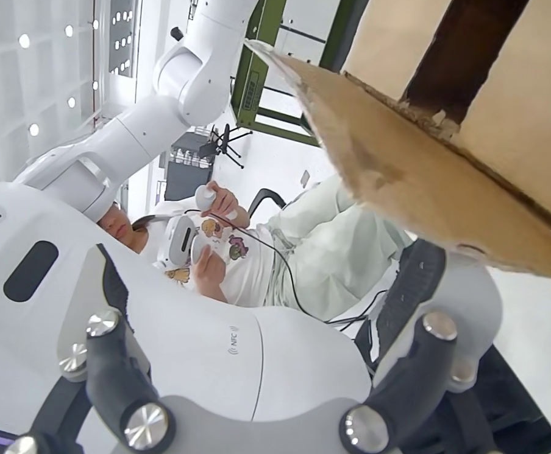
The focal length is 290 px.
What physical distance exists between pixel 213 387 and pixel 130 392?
28.7cm

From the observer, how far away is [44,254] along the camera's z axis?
270 mm

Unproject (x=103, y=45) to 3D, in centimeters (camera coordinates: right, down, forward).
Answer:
(-365.4, -384.0, 586.3)

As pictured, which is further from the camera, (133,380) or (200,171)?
(200,171)

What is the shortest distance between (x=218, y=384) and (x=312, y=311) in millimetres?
483

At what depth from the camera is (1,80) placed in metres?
4.031

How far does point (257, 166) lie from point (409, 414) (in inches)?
139.75

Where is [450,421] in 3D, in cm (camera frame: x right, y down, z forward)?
(4.5, 5.0, 7.2)

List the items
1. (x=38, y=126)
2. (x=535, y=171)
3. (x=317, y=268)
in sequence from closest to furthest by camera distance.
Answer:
(x=535, y=171) → (x=317, y=268) → (x=38, y=126)

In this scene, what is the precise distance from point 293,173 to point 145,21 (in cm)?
558.5

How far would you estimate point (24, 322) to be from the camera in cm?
22.9

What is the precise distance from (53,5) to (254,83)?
248.43 inches

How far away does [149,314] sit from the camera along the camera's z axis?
31.7 cm

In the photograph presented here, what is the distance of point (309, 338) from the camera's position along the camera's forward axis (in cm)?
40.4

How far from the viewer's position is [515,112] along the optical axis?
140 mm

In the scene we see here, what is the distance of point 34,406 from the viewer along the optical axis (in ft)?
0.703

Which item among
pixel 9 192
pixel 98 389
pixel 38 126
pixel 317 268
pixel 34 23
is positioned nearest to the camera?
pixel 98 389

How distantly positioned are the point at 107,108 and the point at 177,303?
24.890ft

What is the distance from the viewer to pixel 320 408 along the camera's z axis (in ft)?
0.198

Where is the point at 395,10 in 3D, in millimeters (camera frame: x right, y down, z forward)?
(100, -181, 236)

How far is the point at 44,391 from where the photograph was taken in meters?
0.221

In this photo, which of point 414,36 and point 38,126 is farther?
point 38,126

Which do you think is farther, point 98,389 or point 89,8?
point 89,8
